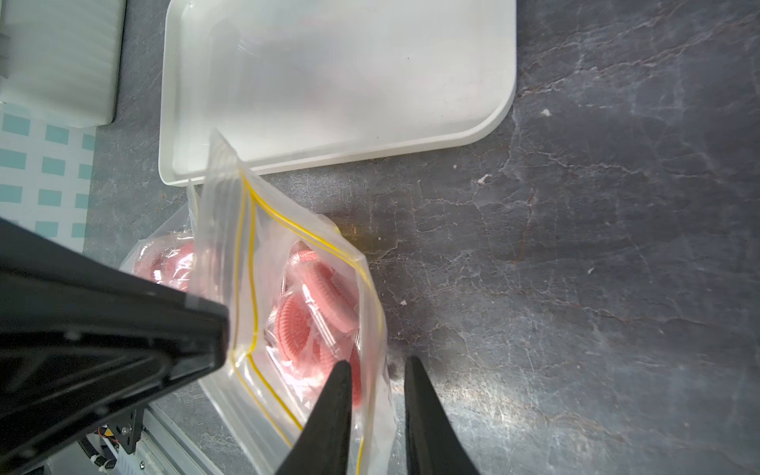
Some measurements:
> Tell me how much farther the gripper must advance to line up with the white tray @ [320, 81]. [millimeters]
202 millimeters
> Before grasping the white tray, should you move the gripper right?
no
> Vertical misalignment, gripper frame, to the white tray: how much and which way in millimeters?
92 millimeters up
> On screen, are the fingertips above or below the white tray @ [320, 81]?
below
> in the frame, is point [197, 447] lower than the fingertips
yes
